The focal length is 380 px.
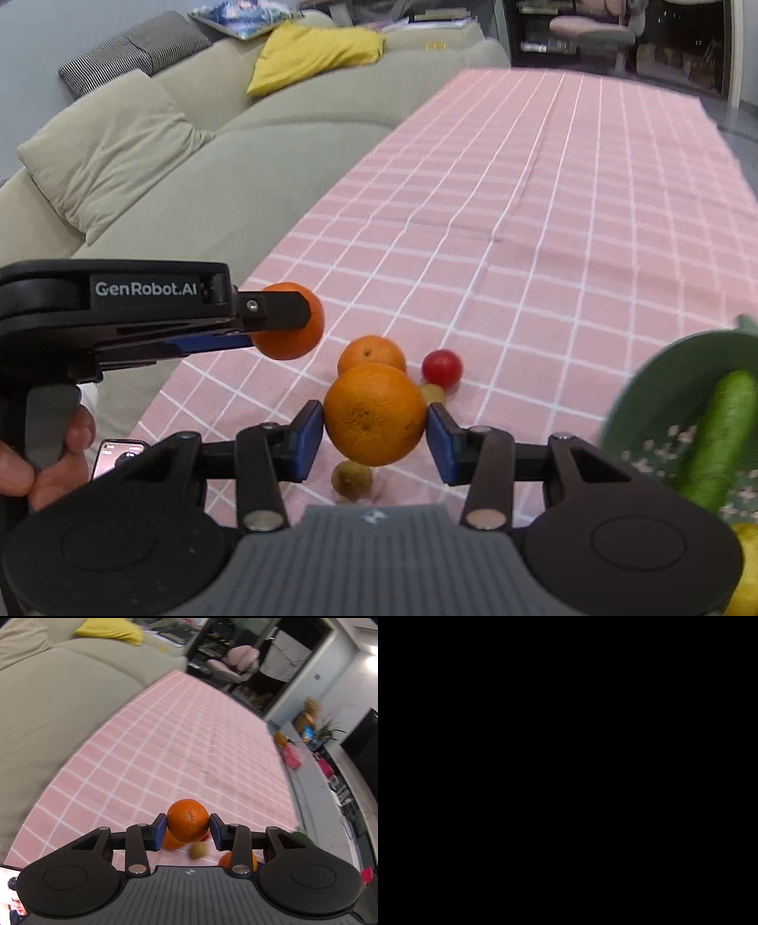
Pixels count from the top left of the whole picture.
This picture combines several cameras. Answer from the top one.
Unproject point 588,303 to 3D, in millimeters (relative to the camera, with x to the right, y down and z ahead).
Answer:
(166, -4, 269)

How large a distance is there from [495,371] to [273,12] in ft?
4.815

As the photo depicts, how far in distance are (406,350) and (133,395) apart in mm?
293

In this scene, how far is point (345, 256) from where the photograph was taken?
0.378 metres

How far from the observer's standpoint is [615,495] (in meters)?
0.054

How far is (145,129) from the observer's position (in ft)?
2.345

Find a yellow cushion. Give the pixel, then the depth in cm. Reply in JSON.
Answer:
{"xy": [315, 50], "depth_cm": 101.8}

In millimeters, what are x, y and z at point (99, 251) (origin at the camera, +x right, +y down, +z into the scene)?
(-533, -114, 577)

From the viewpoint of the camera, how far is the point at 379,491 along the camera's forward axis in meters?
0.214

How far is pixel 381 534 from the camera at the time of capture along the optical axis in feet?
0.162

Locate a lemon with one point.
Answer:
[757,572]

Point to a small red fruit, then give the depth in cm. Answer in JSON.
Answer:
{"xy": [440, 369], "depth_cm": 23.9}

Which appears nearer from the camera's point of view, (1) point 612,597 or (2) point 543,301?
(1) point 612,597

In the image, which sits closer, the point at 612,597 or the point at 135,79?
the point at 612,597

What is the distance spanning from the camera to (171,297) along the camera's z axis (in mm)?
94

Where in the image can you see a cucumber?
(719, 435)

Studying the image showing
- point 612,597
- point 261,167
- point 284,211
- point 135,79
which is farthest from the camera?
point 135,79

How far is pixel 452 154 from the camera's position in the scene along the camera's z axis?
0.481m

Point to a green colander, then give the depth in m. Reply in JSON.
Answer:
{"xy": [630, 410], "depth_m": 0.147}

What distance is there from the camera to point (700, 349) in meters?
0.144

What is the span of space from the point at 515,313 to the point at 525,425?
9.4 centimetres

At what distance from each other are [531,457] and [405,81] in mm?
939

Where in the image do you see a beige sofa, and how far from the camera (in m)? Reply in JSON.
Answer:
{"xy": [189, 193], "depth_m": 0.617}
